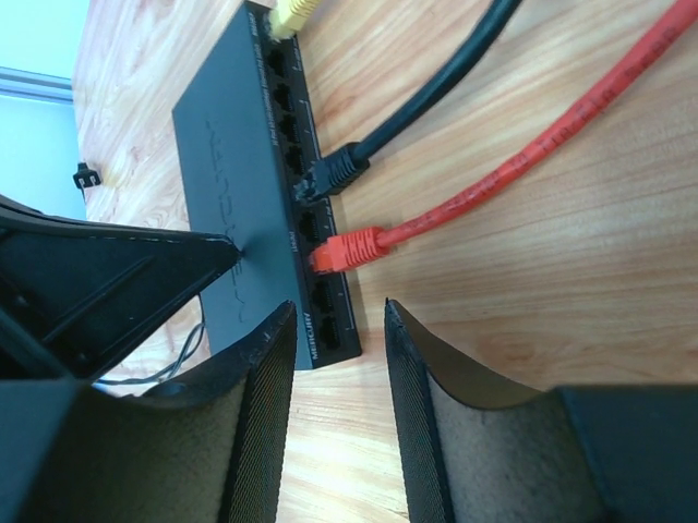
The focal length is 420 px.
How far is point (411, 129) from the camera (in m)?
0.15
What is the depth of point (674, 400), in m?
0.03
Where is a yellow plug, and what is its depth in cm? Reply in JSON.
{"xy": [289, 15], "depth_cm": 16.8}
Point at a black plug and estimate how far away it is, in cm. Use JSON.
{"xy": [333, 173], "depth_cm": 15.2}
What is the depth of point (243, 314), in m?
0.20
